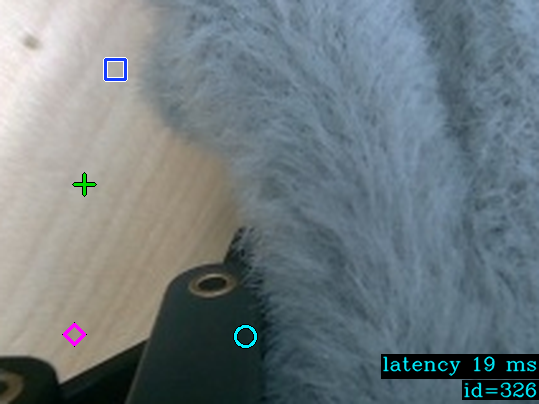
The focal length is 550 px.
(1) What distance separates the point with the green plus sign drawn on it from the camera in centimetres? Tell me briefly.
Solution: 15.4 cm.
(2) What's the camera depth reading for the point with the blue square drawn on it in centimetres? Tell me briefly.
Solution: Approximately 16.4 cm.
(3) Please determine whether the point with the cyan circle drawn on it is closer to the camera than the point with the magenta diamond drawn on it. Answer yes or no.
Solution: yes
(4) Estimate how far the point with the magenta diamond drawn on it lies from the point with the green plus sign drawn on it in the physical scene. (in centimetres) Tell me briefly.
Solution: About 3.8 cm apart.
